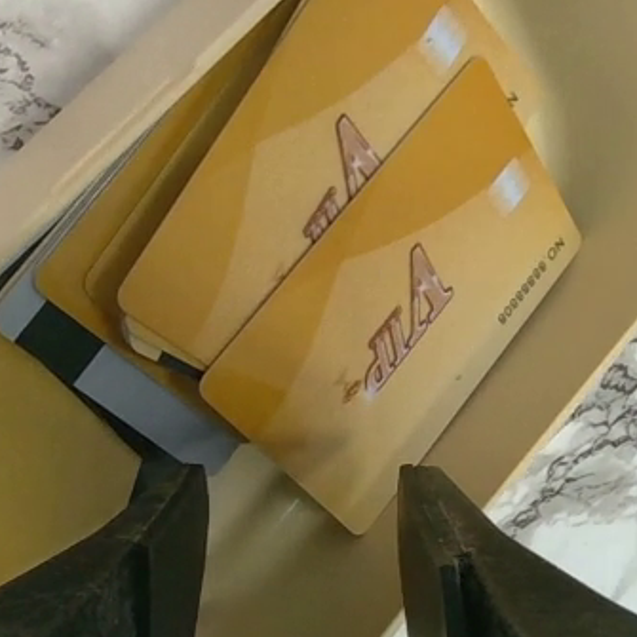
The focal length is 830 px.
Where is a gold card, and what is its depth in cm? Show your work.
Position in the image: (345, 377)
Edge pixels: (277, 461), (535, 154)
Span in pixels = sqrt((535 - 277)**2 + (461 - 154)**2) = 401 px
True span ~ 8.4 cm
Distance = focal length * true span / span in pixels = 830 * 8.4 / 401 = 17.4 cm
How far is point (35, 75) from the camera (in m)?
0.136
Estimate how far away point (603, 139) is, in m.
0.179
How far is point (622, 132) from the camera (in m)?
0.175
